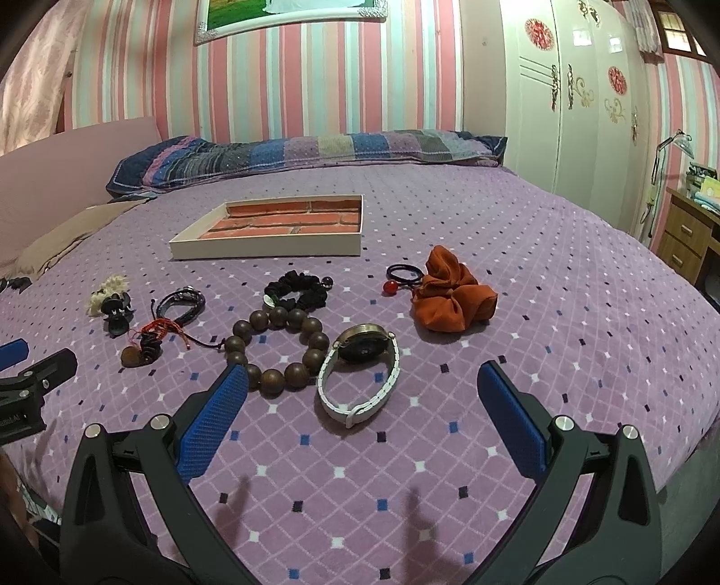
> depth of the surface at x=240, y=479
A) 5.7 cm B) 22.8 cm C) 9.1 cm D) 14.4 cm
D
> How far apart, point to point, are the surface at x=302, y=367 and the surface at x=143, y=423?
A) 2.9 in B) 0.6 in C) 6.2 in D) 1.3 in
C
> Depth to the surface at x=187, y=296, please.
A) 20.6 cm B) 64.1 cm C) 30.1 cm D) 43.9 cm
C
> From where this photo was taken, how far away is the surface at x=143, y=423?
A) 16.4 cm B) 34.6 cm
A
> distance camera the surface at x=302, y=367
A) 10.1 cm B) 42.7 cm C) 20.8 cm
C
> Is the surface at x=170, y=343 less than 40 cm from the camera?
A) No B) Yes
B
